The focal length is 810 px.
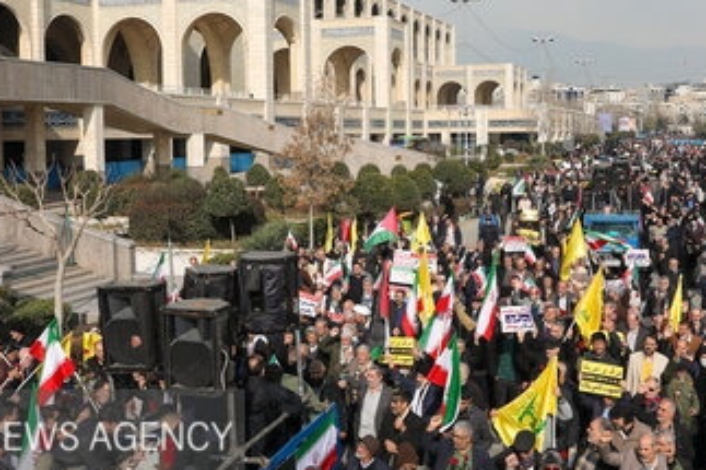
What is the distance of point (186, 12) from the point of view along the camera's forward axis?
142 feet

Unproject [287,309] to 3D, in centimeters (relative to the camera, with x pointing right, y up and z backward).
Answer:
(-67, -77, -872)

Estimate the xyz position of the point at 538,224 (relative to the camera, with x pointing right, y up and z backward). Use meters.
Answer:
(4.73, 0.28, -20.34)

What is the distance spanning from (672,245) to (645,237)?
2172 mm

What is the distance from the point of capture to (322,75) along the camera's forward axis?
5513cm

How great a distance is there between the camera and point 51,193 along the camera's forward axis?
31.4m

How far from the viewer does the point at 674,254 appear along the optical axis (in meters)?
15.6

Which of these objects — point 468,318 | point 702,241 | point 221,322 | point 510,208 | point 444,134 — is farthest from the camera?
point 444,134

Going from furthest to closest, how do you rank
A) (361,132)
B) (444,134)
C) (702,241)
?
(444,134)
(361,132)
(702,241)

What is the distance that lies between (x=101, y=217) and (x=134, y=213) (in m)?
1.13

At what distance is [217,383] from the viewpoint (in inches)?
279

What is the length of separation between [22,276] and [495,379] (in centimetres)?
1173

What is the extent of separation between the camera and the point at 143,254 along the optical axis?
24.1 meters

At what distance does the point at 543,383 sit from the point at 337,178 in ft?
67.2

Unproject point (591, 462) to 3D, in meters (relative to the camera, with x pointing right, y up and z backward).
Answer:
(1.97, -1.87, -6.67)

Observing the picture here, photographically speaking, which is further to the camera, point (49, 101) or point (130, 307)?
point (49, 101)

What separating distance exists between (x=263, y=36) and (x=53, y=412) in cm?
3699

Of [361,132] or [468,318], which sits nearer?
[468,318]

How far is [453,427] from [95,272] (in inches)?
583

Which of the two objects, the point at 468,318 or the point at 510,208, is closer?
the point at 468,318

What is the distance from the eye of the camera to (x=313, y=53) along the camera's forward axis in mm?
57065

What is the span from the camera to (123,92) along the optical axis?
104 feet

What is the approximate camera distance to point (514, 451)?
6.43 m
